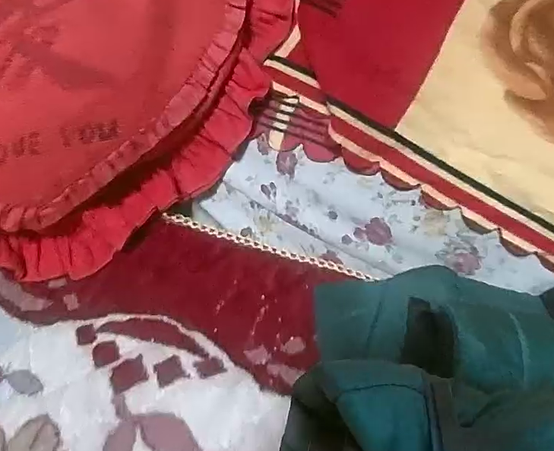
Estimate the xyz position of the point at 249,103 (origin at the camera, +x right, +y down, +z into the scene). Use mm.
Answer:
(-25, -97, 371)

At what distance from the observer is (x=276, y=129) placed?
39.0 cm

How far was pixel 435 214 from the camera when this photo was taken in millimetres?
361

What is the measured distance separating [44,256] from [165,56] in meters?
0.186

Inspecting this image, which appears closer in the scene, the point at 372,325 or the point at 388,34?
the point at 372,325

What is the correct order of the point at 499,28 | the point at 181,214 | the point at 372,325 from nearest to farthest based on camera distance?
the point at 372,325
the point at 499,28
the point at 181,214

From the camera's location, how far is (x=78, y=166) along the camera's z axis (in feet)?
1.115

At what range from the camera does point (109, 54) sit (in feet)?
1.082

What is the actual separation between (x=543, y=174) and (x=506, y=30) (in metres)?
0.125

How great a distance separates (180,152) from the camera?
1.304 feet

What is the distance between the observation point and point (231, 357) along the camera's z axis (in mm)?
329

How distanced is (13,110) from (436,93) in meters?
0.325

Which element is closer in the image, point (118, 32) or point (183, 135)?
point (118, 32)

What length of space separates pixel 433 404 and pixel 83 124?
32.2 centimetres

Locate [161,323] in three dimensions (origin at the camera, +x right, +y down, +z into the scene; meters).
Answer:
(-0.092, 0.072, 0.353)

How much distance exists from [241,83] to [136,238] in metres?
0.155

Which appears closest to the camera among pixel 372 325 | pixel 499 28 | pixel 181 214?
pixel 372 325

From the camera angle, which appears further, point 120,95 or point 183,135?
point 183,135

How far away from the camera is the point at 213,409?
0.290m

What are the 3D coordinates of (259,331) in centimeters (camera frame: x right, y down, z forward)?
(-1.5, 7.9, 34.9)

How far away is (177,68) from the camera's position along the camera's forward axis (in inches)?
14.07

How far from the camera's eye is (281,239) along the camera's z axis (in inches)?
16.26

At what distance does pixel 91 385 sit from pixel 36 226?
130 millimetres
